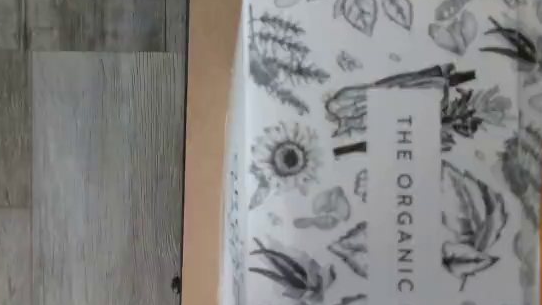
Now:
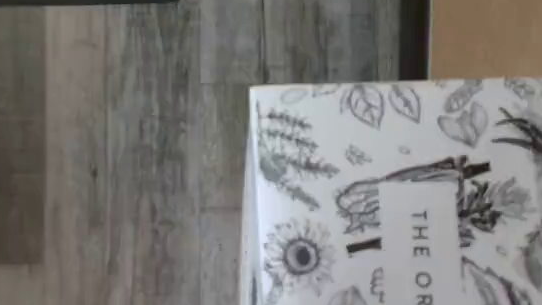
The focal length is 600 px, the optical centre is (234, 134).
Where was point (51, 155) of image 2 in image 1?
out of view
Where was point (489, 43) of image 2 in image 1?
out of view
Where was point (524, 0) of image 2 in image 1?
out of view
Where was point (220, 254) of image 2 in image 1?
out of view
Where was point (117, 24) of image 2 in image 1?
out of view
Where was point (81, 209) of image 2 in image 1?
out of view
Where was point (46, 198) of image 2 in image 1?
out of view
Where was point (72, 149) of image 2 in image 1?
out of view
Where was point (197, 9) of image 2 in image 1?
out of view
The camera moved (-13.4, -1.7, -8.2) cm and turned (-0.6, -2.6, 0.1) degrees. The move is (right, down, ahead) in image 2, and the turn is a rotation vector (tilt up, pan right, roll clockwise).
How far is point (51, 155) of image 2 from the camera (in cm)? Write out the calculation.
In image 1: out of view, so can't triangulate
Estimated depth ≈ 46.1 cm
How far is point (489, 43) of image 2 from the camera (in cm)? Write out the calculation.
In image 1: out of view, so can't triangulate
Estimated depth ≈ 38.3 cm
